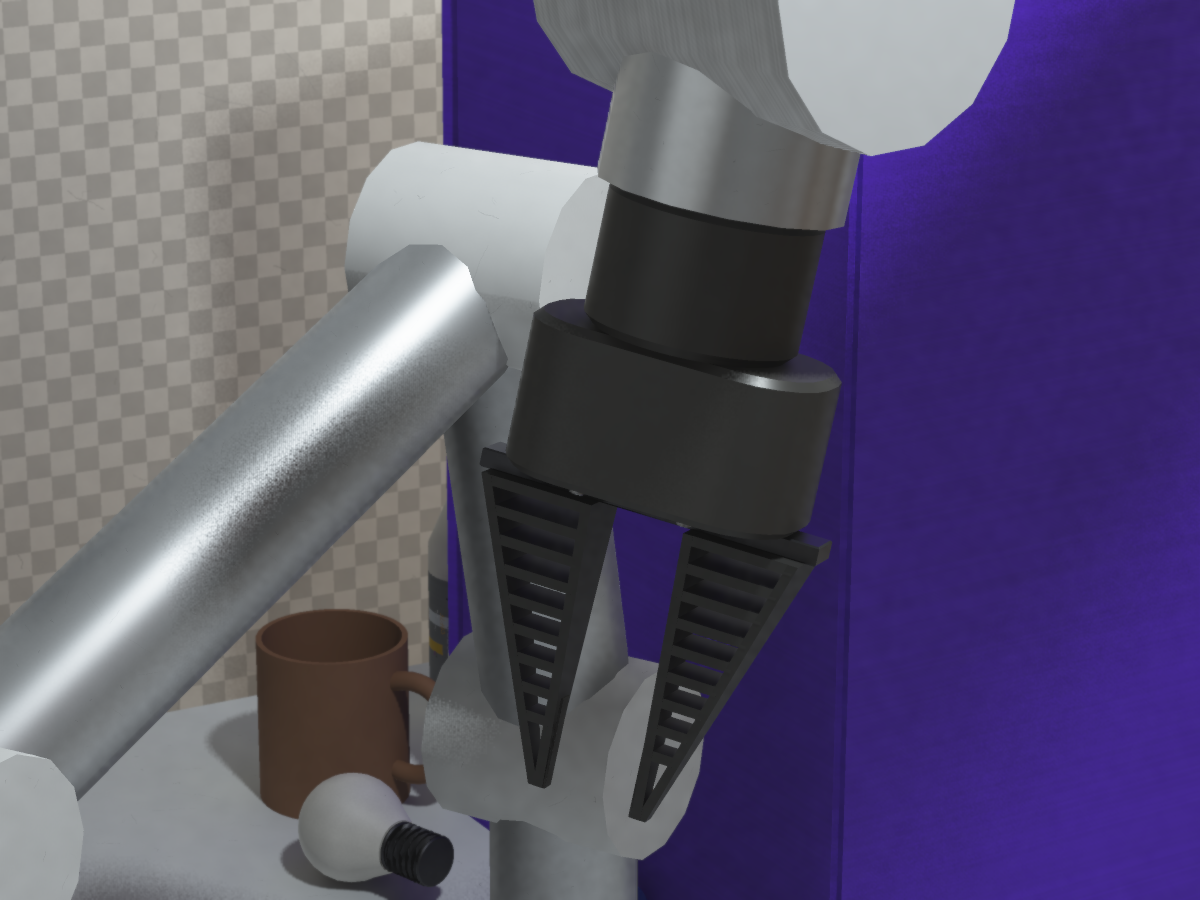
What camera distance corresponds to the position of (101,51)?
1962 mm

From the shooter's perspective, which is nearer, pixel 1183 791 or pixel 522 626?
pixel 522 626

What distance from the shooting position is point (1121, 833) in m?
1.471

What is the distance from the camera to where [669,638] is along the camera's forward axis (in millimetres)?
967

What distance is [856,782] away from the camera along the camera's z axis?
4.524 ft

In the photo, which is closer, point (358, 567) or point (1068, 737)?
point (1068, 737)

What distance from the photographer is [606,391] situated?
0.943m

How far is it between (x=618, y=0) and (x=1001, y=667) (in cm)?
55.8

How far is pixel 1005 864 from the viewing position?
1438 mm

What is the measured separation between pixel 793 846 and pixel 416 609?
79.2cm

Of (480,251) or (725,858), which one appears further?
(725,858)

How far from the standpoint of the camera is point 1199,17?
1364 mm

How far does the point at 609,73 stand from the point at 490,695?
14.42 inches

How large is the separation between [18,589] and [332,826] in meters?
0.525

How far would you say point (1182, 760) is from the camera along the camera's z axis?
1.478 m

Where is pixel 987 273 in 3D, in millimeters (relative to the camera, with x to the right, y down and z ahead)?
(158, -72, 1341)

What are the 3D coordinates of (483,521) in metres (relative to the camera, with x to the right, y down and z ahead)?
(-0.043, 0.026, 1.205)
